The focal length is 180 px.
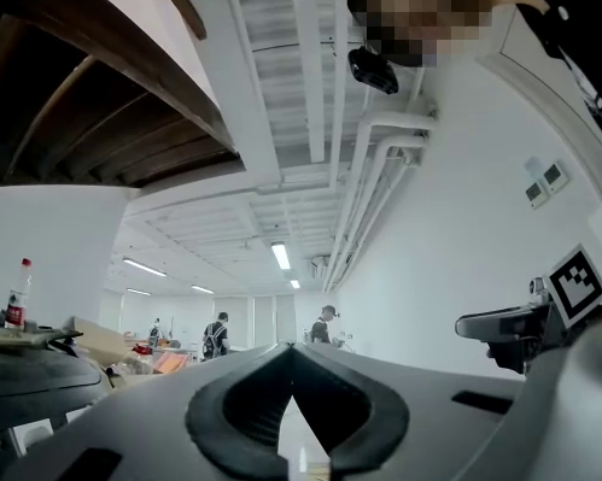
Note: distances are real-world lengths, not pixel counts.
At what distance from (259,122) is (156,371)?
195.6 centimetres

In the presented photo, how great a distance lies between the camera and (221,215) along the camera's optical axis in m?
2.331

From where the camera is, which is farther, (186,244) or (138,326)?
(138,326)

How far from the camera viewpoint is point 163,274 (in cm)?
348.0

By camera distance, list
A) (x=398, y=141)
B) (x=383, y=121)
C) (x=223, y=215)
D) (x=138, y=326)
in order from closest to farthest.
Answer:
1. (x=383, y=121)
2. (x=398, y=141)
3. (x=223, y=215)
4. (x=138, y=326)

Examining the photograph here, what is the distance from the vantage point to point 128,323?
3.580 metres

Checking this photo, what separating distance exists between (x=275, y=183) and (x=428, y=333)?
70.39 inches

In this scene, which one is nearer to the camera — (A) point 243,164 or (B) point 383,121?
(B) point 383,121

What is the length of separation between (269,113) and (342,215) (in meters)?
1.184

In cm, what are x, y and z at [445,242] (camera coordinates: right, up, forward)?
(95.2, -0.1, 103.7)

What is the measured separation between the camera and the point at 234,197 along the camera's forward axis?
1.771m

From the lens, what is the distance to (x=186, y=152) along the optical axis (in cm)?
116.8

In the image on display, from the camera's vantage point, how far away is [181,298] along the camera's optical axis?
444.4 centimetres

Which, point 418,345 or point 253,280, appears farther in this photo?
point 253,280

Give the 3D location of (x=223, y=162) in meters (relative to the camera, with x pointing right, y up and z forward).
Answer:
(-0.675, 0.709, 1.486)

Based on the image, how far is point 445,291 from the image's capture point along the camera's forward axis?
103.2 centimetres

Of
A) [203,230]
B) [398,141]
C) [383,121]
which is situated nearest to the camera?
[383,121]

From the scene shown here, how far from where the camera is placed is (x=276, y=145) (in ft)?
4.846

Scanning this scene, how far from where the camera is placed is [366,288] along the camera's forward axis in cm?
283.1

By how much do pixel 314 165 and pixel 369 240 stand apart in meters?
1.534

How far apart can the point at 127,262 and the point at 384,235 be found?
4660mm

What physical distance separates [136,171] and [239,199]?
103.0 centimetres

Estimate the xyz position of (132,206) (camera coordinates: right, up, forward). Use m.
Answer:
(-1.821, 0.407, 1.522)
